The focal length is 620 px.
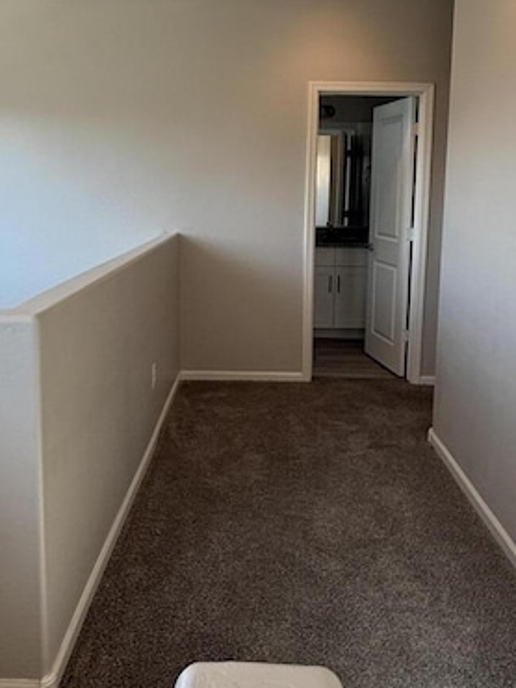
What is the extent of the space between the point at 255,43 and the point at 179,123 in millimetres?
710

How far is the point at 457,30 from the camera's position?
2812mm

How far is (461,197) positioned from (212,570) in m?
1.92

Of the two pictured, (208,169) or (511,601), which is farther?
(208,169)

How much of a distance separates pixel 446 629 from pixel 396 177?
10.2 ft

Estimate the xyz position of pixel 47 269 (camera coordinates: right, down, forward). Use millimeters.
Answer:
(-1437, -537, 4187)

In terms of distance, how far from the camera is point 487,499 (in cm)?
262

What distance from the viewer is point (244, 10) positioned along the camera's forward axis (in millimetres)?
3768

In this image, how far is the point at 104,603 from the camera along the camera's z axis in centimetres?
211

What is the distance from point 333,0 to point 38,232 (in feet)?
8.09

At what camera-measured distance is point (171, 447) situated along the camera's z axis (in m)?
3.30

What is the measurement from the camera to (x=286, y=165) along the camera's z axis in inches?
157

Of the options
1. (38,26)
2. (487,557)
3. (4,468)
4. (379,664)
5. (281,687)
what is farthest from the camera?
(38,26)

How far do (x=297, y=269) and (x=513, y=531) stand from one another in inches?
89.0

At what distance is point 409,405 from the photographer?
13.1ft

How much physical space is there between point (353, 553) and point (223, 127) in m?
2.74

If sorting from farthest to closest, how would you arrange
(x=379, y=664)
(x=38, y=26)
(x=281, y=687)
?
(x=38, y=26)
(x=379, y=664)
(x=281, y=687)

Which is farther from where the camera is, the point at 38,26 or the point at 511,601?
the point at 38,26

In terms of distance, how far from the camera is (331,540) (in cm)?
251

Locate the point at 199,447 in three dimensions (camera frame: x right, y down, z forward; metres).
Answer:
(-0.31, 0.51, 3.31)

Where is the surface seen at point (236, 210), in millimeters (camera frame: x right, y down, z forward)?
(-145, -924, 4082)

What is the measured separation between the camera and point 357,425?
12.0 feet

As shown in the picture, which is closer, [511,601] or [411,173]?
[511,601]
